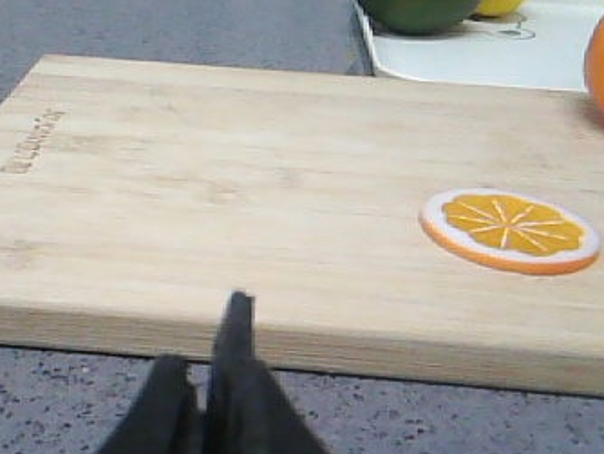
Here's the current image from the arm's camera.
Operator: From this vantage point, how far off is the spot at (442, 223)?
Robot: 310 mm
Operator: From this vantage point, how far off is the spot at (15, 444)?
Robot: 219 mm
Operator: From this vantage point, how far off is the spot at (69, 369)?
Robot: 249 mm
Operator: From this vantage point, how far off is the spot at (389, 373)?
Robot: 260 mm
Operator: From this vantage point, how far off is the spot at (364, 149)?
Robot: 378 mm
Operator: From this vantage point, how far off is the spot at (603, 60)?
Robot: 412 mm
